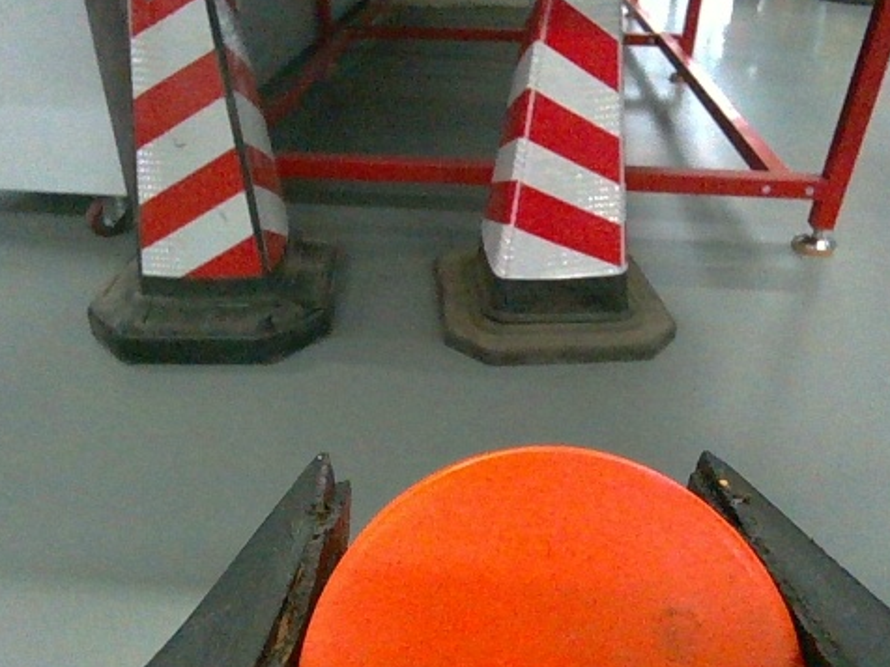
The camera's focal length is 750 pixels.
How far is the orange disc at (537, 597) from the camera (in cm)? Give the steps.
Physical size ≈ 4.2 cm
Opposite edges: (322, 597), (780, 597)
Size in the image = 780 - 322 = 458 px
Distance from the camera = focal length × physical size / size in the image = 750 × 4.2 / 458 = 6.9 cm
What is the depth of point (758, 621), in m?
0.07
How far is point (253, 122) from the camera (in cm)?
110.6
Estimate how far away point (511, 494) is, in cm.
6.8
